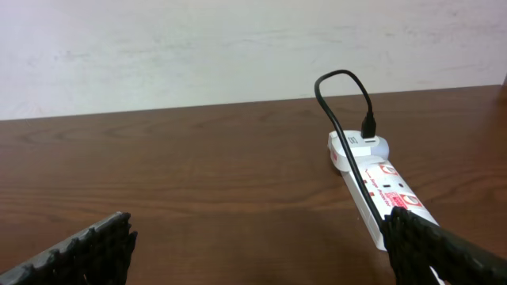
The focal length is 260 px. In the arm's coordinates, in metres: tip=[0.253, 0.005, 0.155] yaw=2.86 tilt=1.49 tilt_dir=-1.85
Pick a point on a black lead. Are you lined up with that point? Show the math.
Black lead: at (368, 125)
Spot straight below the gripper: below the picture
Error right in the picture ~ 0.143 m
Error up in the picture ~ 0.231 m
Picture right, in the arm's axes = (cos(yaw), sin(yaw)) = (cos(2.86), sin(2.86)) = (-0.961, 0.278)
Picture up, in the arm's axes = (-sin(yaw), cos(yaw)) = (-0.278, -0.961)
Move = error right * picture right + error up * picture up = 0.143 * (-0.961, 0.278) + 0.231 * (-0.278, -0.961) = (-0.202, -0.182) m
New position = tip + move = (0.253, 0.005) + (-0.202, -0.182) = (0.051, -0.177) m
Length of the move = sqrt((-0.202)**2 + (-0.182)**2) = 0.272 m
Lined up (within 0.02 m)? 0.272 >= 0.02, so no
